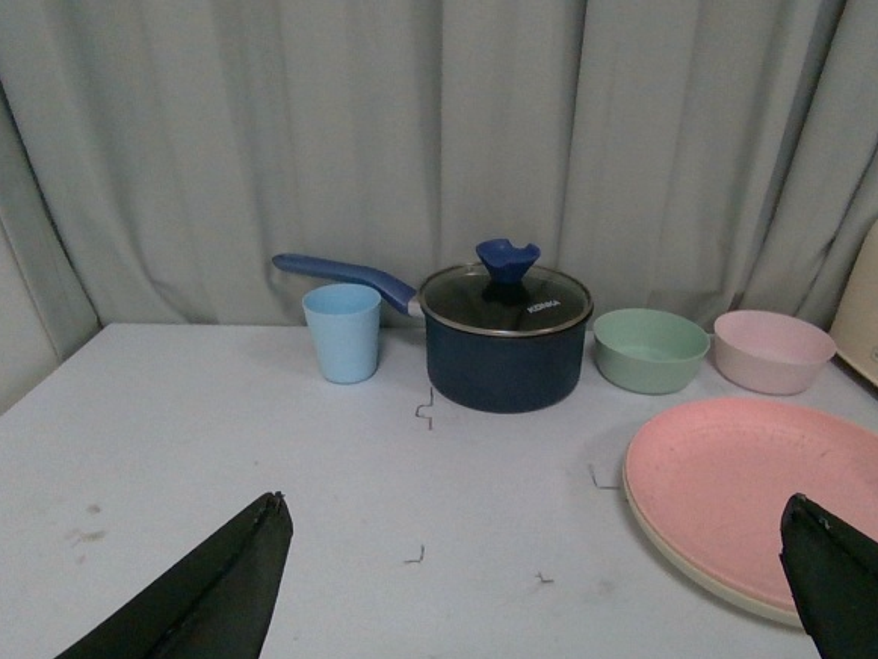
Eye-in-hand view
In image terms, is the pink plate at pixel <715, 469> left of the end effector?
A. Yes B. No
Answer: B
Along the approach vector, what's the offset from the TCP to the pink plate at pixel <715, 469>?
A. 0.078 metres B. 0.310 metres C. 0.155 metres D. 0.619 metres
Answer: B
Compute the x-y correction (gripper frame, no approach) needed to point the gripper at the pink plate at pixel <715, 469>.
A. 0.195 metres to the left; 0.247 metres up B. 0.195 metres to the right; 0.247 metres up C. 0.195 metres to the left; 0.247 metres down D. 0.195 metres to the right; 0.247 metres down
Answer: D
